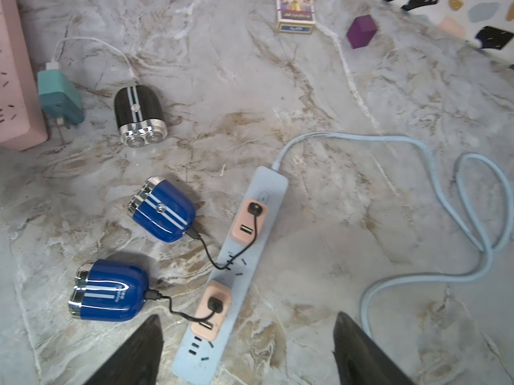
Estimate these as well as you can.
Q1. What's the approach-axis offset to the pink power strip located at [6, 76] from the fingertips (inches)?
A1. 9.1

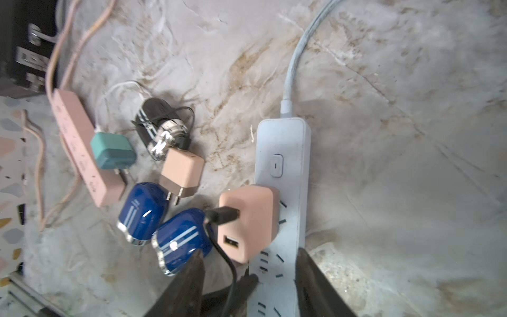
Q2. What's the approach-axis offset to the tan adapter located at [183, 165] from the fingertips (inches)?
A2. 4.3

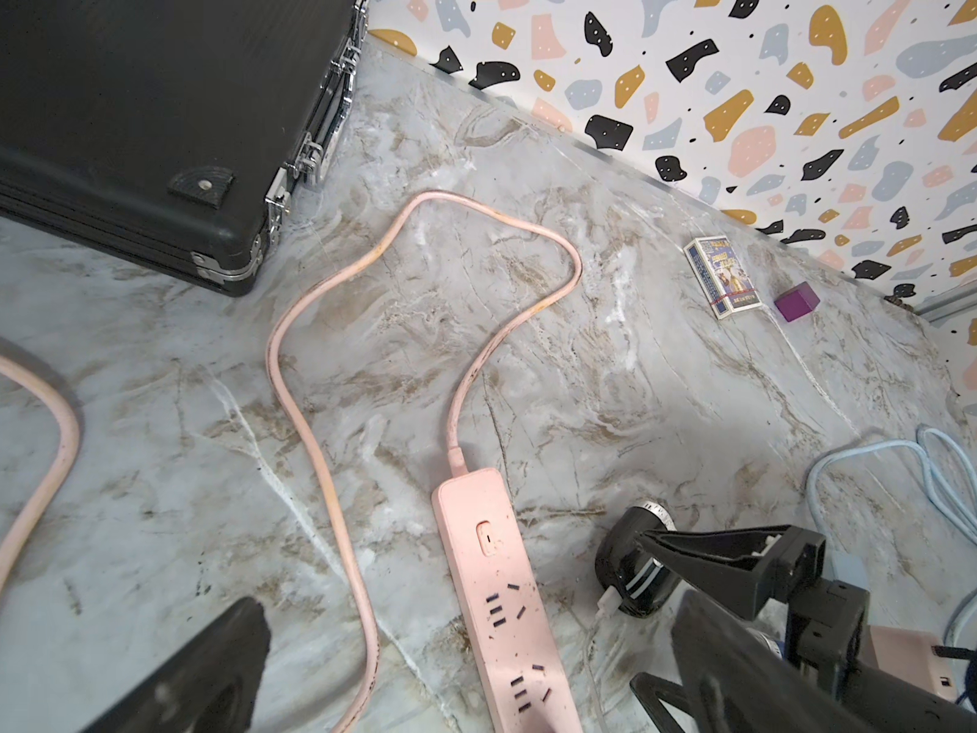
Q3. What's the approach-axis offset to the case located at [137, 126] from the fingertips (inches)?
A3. 7.2

